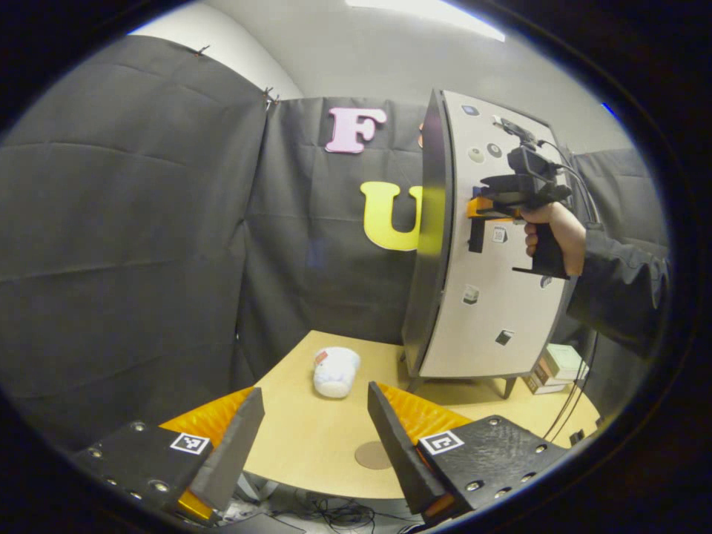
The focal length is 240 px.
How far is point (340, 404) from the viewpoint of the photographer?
538 millimetres

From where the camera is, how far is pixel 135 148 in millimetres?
371

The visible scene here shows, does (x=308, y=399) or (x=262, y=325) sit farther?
(x=262, y=325)

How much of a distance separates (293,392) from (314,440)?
19.8 centimetres

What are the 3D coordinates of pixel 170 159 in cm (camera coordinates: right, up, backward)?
(-57.7, 41.1, -51.7)

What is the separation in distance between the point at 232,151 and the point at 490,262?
1.019 m

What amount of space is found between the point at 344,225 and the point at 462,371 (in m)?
0.746

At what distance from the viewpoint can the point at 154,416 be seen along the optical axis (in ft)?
1.442

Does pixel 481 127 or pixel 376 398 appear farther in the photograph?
pixel 481 127

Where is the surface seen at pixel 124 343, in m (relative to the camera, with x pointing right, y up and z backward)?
(-0.669, -0.261, -0.407)

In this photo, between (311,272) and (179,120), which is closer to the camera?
(179,120)

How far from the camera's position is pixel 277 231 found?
3.151 ft

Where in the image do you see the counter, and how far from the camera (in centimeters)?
(302, 437), 38.9 centimeters

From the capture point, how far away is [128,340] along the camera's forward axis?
1.397ft

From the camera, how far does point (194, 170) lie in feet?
2.046

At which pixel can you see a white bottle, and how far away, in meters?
(336, 371), 0.567 meters

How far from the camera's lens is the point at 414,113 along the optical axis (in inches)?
36.58

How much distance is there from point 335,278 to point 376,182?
49.3 centimetres

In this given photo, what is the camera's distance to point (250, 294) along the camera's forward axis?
96.9 centimetres
